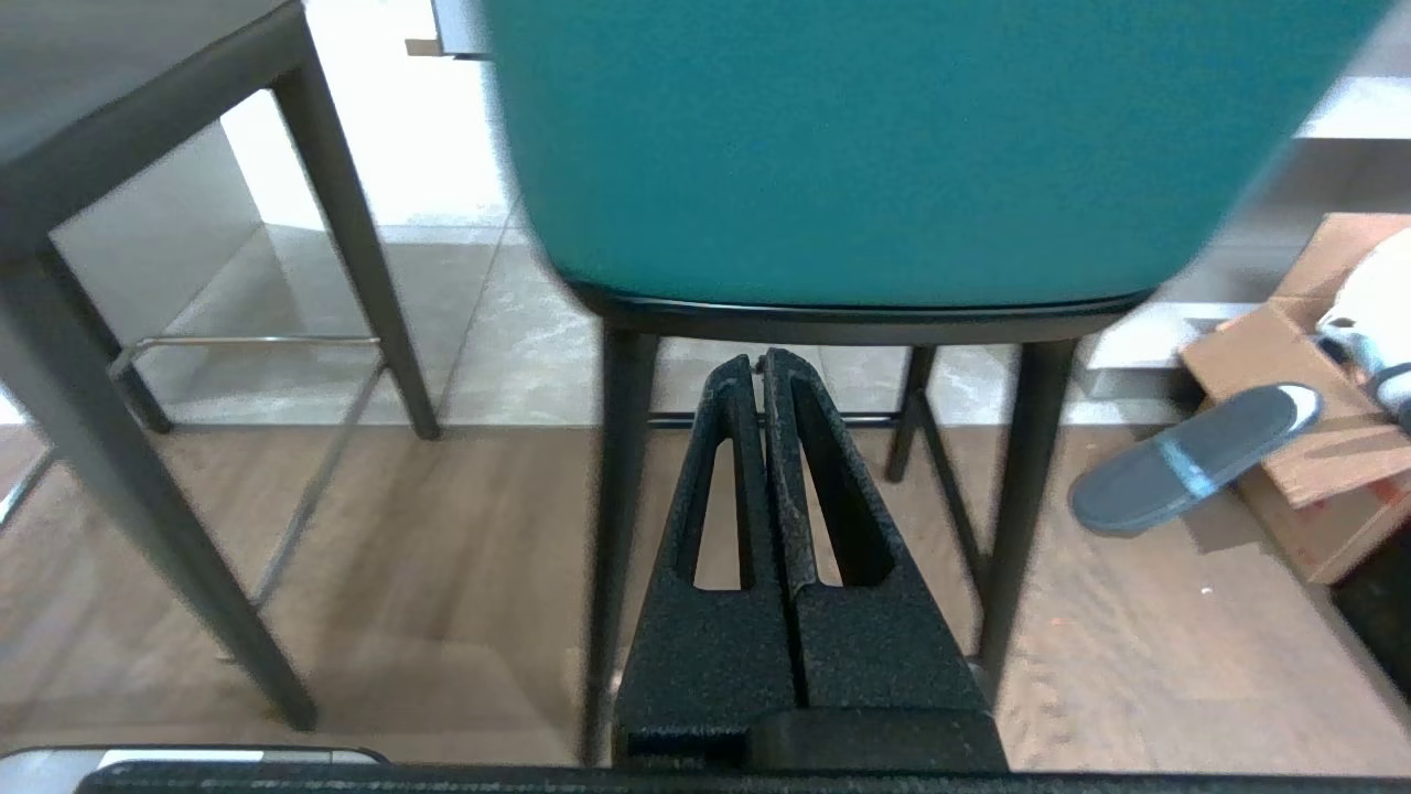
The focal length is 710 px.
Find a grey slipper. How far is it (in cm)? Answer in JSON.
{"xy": [1191, 458], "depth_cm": 87.4}
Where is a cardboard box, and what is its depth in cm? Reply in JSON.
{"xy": [1312, 441], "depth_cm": 81.5}
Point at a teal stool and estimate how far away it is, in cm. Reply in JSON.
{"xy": [882, 145], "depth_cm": 26.9}
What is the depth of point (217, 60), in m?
0.538
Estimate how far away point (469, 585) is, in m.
0.850
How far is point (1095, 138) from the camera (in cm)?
27.2
